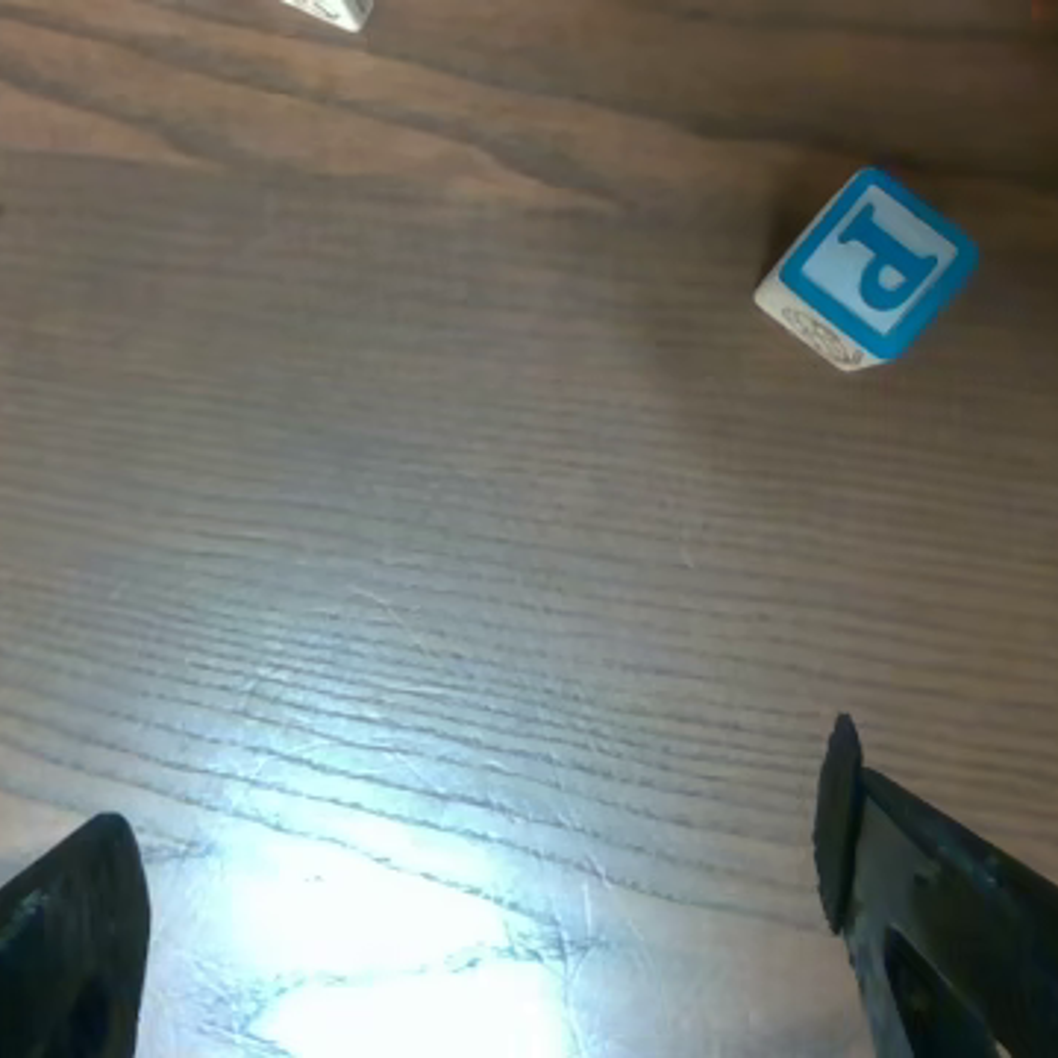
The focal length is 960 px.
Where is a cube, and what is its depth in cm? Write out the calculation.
Location: (874, 265)
Endpoints: (808, 226), (928, 326)
Size in the image = √((928 - 808)² + (326 - 226)²) = 156 px
Actual size ≈ 3.2 cm
Distance = focal length · actual size / size in the image = 960 · 3.2 / 156 = 19.7 cm
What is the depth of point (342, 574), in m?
0.247
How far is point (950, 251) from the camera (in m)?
0.192
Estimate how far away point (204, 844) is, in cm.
25.8
